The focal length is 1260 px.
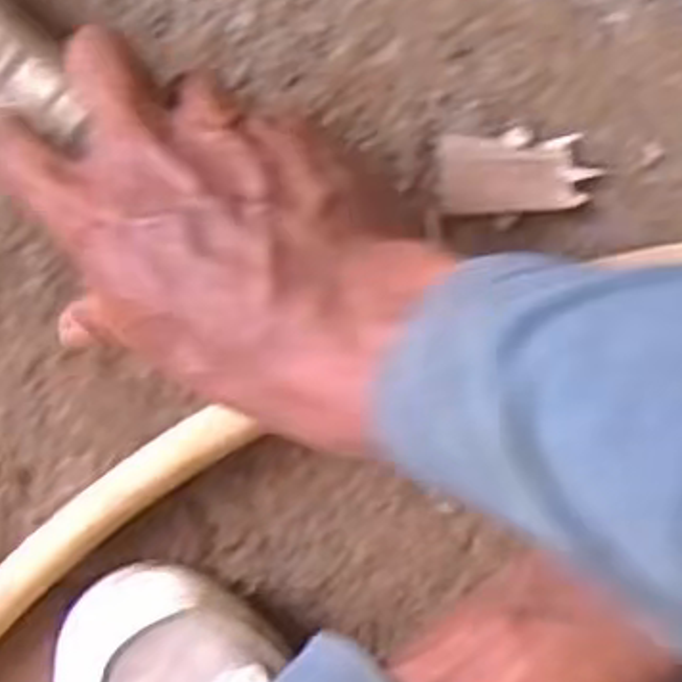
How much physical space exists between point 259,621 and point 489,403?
219 mm

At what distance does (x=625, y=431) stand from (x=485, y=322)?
0.163 ft

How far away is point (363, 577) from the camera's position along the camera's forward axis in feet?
1.611

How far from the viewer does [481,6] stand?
460 millimetres

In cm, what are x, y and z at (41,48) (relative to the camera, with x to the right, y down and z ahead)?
(-10.6, -10.4, 43.8)

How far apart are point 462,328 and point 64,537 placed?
0.725 ft

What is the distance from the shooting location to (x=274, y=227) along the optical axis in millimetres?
349

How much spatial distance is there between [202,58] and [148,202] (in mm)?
115

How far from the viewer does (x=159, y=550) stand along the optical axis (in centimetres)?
48.1

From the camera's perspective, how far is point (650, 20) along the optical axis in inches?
18.69

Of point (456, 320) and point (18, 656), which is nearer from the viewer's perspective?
point (456, 320)

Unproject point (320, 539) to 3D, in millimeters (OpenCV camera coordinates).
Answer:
(-8, 76, 488)

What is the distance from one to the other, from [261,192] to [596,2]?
182mm

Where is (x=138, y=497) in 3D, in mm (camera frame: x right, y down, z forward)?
(-74, 58, 459)

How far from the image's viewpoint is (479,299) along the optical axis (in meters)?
0.297

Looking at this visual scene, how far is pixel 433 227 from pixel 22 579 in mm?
201

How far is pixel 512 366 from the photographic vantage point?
0.909 ft

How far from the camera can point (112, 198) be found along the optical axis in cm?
36.4

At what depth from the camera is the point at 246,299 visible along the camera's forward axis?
1.128 feet
